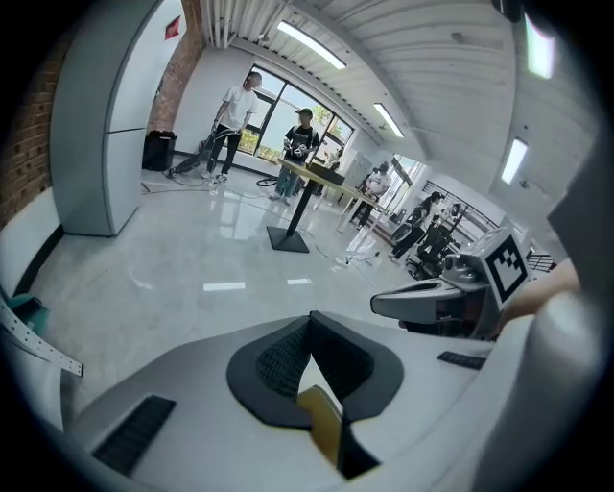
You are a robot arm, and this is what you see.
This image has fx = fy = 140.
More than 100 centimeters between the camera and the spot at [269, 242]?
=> Yep
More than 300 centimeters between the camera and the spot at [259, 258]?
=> Nope
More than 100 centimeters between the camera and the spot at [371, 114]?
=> Yep
